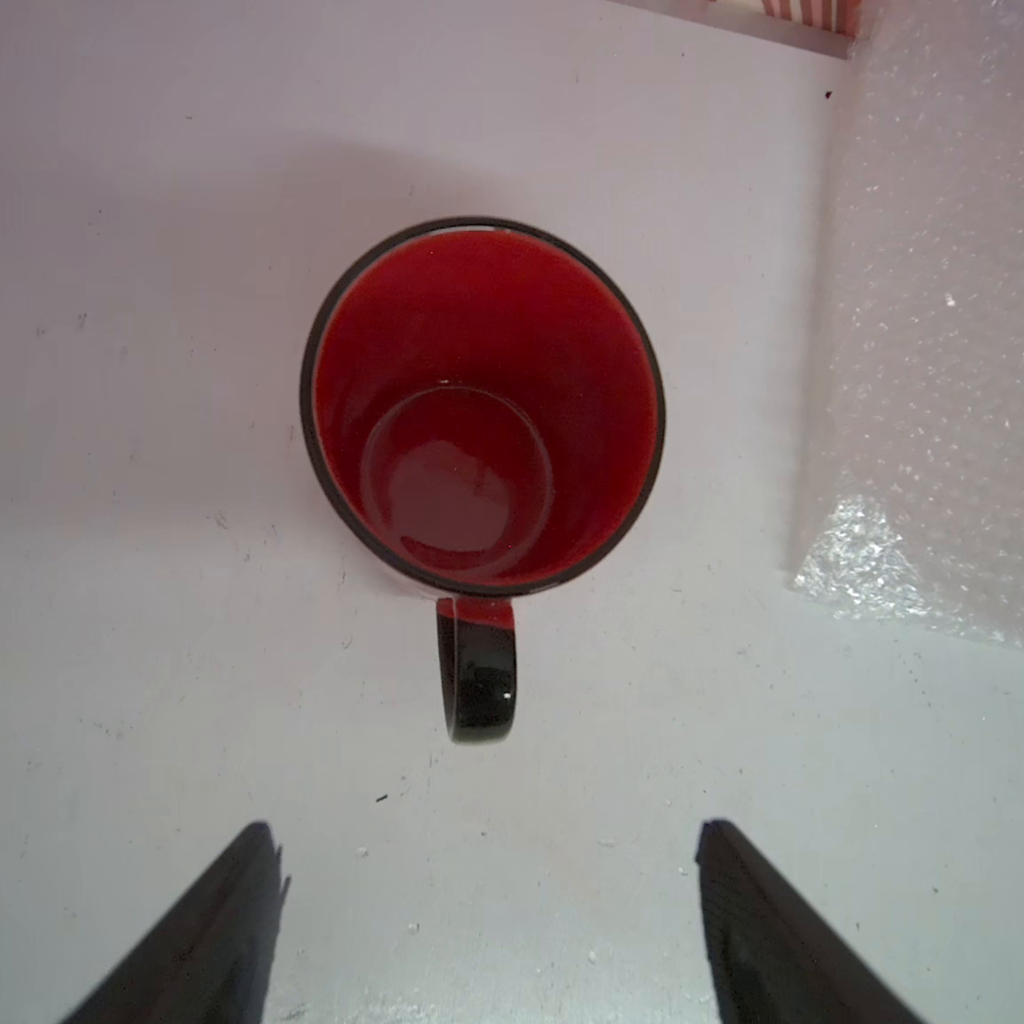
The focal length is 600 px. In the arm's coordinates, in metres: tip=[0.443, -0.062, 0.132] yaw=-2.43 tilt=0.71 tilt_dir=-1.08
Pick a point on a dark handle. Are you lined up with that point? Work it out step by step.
Dark handle: pixel (480, 677)
Going straight down, the gripper lands at: (423, 758)
Offset right in the image ≈ 0.006 m
Offset up in the image ≈ 0.027 m
Image right, in the arm's axes = (cos(yaw), sin(yaw)) = (cos(-2.43), sin(-2.43)) = (-0.757, -0.653)
Image up, in the arm's axes = (-sin(yaw), cos(yaw)) = (0.653, -0.757)
Move = offset right × image right + offset up × image up = 0.006 × (-0.757, -0.653) + 0.027 × (0.653, -0.757) = (0.013, -0.024) m
New position = tip + move = (0.443, -0.062) + (0.013, -0.024) = (0.456, -0.086) m
Length of the move = √(0.013² + (-0.024)²) = 0.027 m
Lined up (within 0.02 m)? 0.027 ≥ 0.02, so no
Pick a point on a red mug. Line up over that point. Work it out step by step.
Red mug: pixel (484, 406)
Going straight down, the gripper lands at: (423, 758)
Offset right in the image ≈ 0.020 m
Offset up in the image ≈ 0.119 m
Image right, in the arm's axes = (cos(yaw), sin(yaw)) = (cos(-2.43), sin(-2.43)) = (-0.757, -0.653)
Image up, in the arm's axes = (-sin(yaw), cos(yaw)) = (0.653, -0.757)
Move = offset right × image right + offset up × image up = 0.020 × (-0.757, -0.653) + 0.119 × (0.653, -0.757) = (0.063, -0.103) m
New position = tip + move = (0.443, -0.062) + (0.063, -0.103) = (0.506, -0.165) m
Length of the move = √(0.063² + (-0.103)²) = 0.121 m
Lined up already (within 0.02 m)? 0.121 ≥ 0.02, so no
